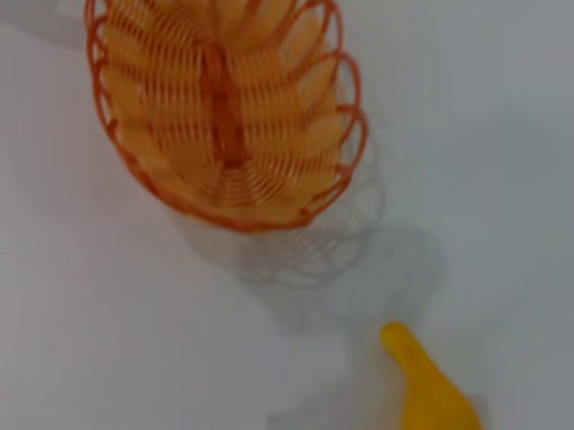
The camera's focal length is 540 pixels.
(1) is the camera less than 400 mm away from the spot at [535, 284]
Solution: yes
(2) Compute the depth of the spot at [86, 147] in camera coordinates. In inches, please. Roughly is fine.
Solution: The depth is 11 in.
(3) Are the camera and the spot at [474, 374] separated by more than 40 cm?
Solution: no
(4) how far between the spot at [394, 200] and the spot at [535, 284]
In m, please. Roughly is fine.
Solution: It's about 0.08 m.
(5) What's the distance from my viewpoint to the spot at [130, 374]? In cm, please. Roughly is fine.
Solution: Its depth is about 23 cm.
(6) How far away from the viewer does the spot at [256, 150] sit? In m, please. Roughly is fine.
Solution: The spot at [256, 150] sits about 0.28 m away.
